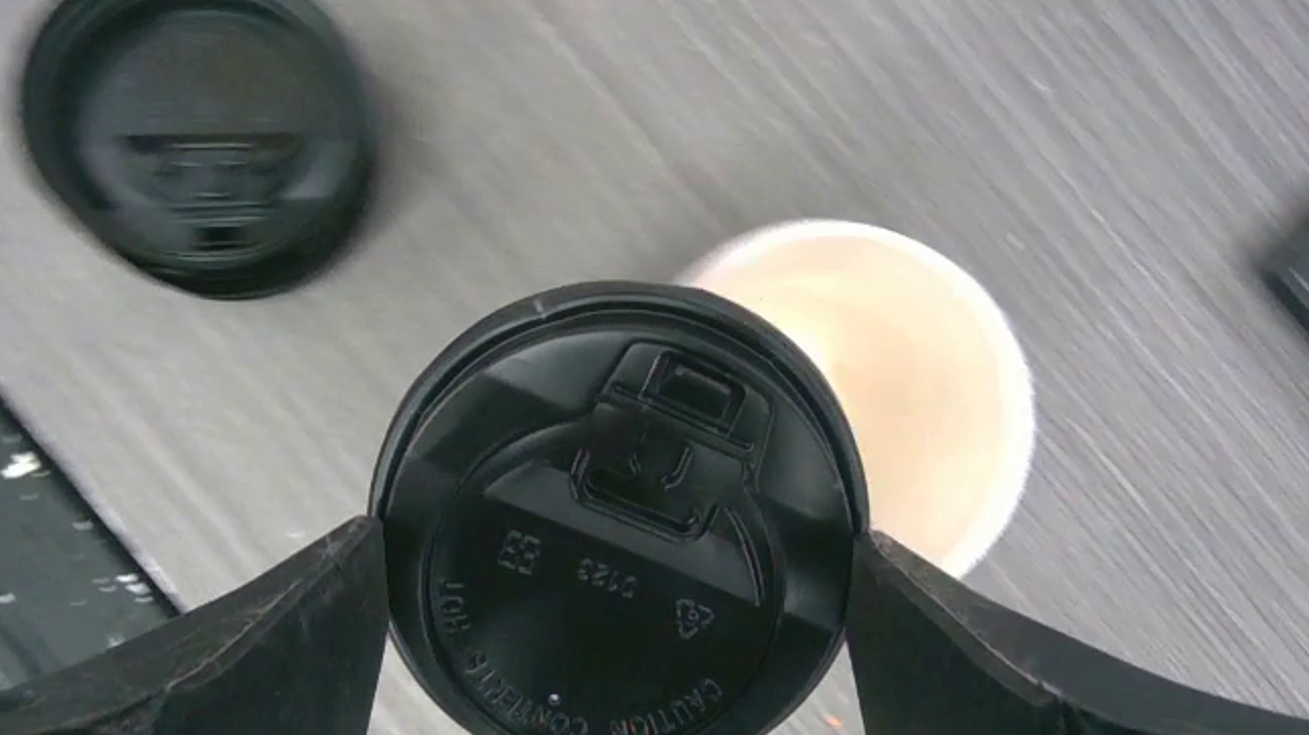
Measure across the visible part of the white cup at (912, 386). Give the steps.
Actual size ≈ 8.1 cm
Opposite edges: (783, 223), (1012, 512)
Apparent size = √((1012 - 783)² + (512 - 223)²) = 369 px
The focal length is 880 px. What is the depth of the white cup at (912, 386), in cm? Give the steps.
Depth = focal length × actual size / apparent size = 880 × 8.1 / 369 = 19.3 cm
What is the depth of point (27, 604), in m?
0.299
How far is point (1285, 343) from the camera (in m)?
0.303
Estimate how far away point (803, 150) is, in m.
0.298
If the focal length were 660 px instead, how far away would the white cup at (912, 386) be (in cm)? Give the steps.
Depth = focal length × actual size / apparent size = 660 × 8.1 / 369 = 14.5 cm
